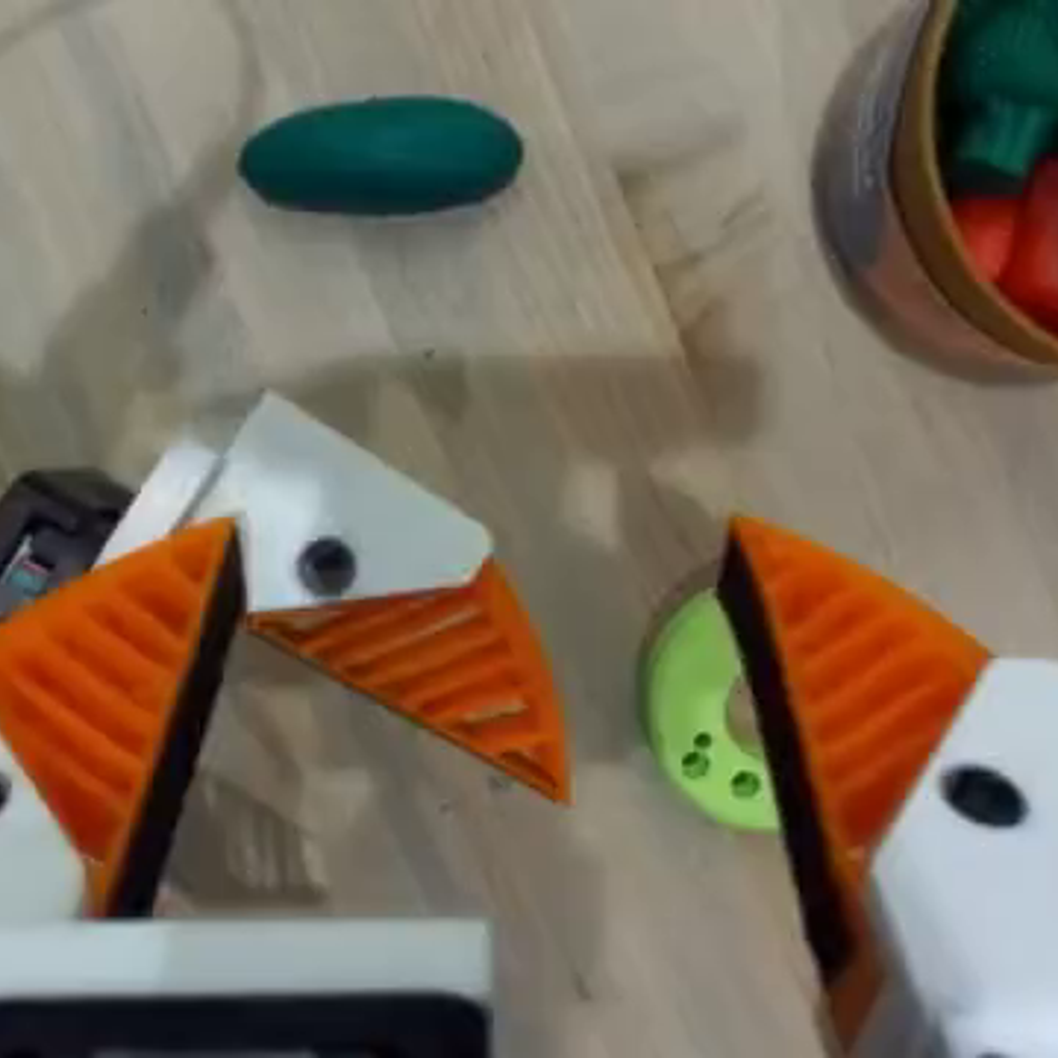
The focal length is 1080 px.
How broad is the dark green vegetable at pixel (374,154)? 3.5cm
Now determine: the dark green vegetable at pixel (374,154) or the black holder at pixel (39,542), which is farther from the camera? The dark green vegetable
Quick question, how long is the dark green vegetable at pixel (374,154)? 9.0cm
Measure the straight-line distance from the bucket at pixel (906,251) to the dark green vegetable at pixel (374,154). 15.9cm
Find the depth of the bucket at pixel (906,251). 29.9cm
